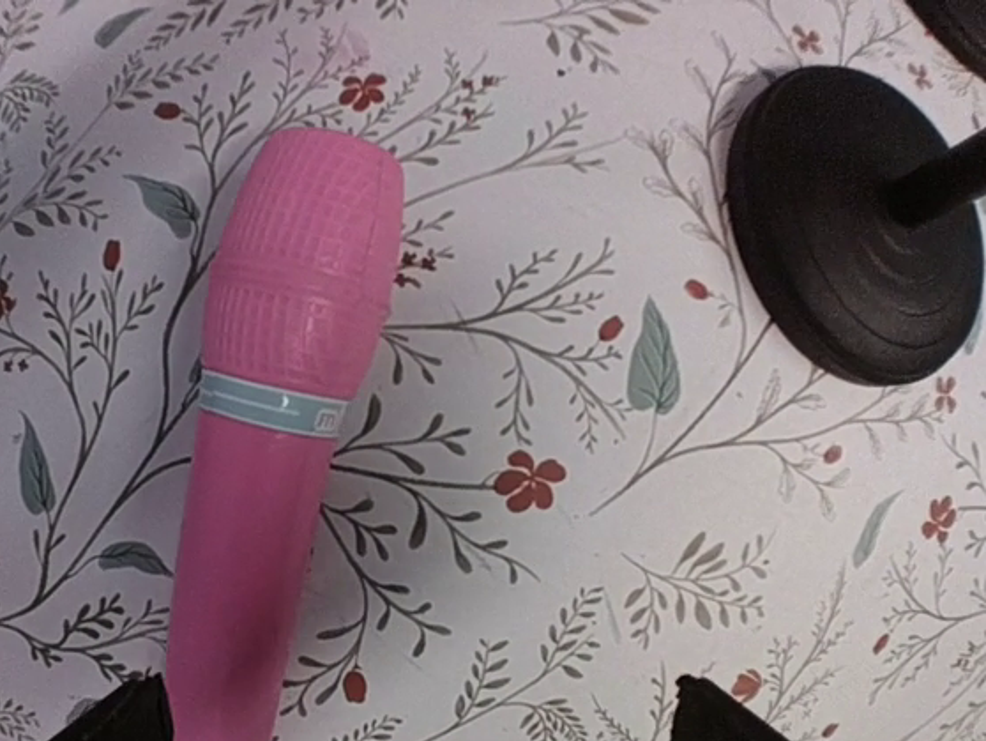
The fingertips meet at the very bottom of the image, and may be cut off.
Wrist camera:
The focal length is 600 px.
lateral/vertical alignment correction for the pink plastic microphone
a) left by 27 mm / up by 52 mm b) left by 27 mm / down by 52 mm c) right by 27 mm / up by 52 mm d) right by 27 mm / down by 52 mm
a
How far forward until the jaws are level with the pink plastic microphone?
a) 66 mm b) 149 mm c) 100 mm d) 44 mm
a
